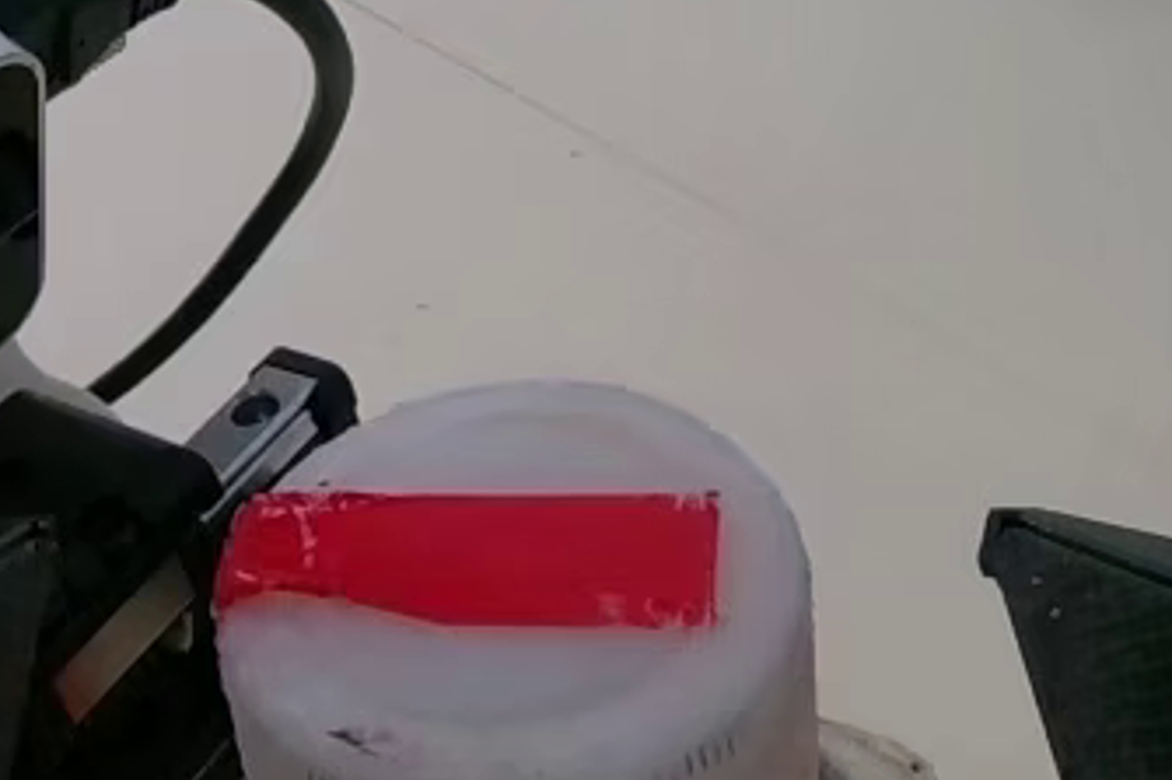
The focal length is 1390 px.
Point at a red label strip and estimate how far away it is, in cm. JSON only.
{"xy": [467, 561], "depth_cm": 10.1}
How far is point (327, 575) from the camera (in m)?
0.10
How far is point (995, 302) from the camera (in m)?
0.38
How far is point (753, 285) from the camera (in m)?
0.40
